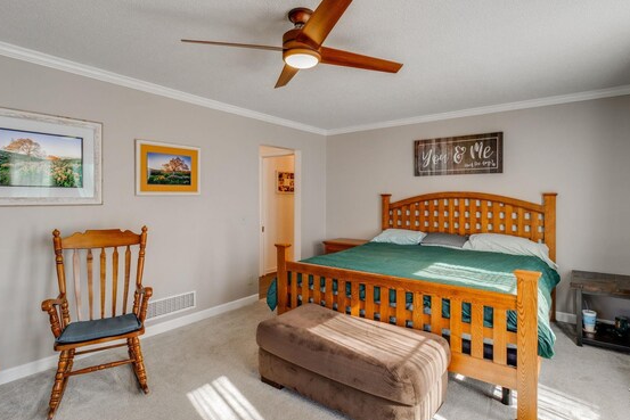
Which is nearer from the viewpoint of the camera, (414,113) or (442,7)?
(442,7)

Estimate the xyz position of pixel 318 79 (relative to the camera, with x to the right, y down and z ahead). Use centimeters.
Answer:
(3, -122, 317)

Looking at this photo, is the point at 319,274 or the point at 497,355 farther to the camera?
the point at 319,274

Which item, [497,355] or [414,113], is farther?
[414,113]

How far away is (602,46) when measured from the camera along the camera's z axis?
2443 millimetres

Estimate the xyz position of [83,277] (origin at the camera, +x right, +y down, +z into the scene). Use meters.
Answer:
(-1.99, 0.58, 2.97)

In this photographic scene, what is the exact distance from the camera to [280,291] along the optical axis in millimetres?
3068

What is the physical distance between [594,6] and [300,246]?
4.13 meters

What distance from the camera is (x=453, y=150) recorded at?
4358mm

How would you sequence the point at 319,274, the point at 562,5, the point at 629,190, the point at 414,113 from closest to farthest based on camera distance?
1. the point at 562,5
2. the point at 319,274
3. the point at 629,190
4. the point at 414,113

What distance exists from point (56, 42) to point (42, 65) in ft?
1.25

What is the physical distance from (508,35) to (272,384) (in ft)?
9.68

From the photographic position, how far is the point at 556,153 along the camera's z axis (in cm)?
373

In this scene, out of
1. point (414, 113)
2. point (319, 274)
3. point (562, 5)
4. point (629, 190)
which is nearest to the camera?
point (562, 5)

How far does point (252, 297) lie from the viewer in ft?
14.6

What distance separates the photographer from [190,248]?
376cm

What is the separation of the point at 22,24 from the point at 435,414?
3637mm

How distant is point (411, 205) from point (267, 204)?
252 cm

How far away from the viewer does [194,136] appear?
3756mm

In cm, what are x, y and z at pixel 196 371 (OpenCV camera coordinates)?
(-94, 128, 273)

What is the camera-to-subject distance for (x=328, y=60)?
2093 millimetres

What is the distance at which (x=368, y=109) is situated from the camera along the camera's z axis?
13.9ft

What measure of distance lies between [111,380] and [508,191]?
14.3 feet
